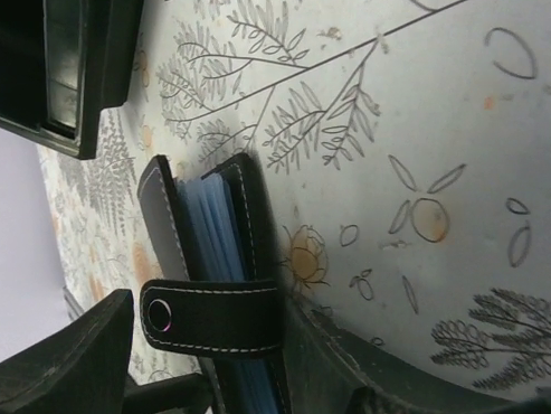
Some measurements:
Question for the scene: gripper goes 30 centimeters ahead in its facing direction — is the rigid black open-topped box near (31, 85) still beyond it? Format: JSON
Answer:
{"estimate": false}
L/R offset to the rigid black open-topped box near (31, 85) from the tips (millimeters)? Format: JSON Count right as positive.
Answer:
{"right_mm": -93}
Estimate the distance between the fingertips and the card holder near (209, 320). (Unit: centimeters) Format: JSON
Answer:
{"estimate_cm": 0.9}
